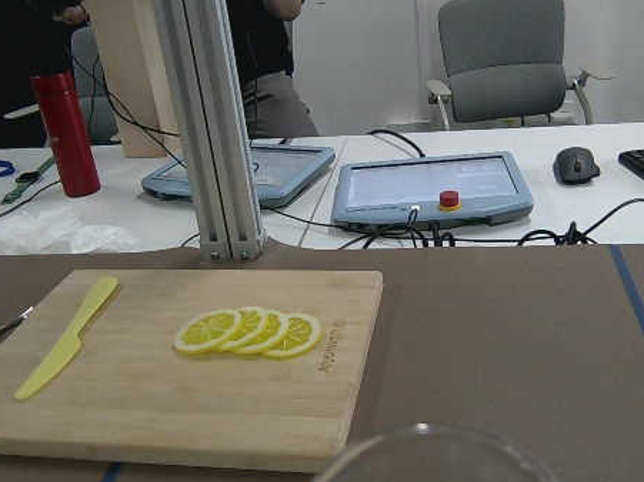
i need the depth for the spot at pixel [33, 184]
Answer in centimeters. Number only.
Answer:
133
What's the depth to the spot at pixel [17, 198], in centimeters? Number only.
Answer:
127
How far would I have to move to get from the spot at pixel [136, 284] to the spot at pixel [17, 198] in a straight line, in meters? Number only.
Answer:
0.71
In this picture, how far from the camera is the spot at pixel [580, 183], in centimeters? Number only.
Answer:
104
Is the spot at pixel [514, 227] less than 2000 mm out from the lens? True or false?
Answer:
true
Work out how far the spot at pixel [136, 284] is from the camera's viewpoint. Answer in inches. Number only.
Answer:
26
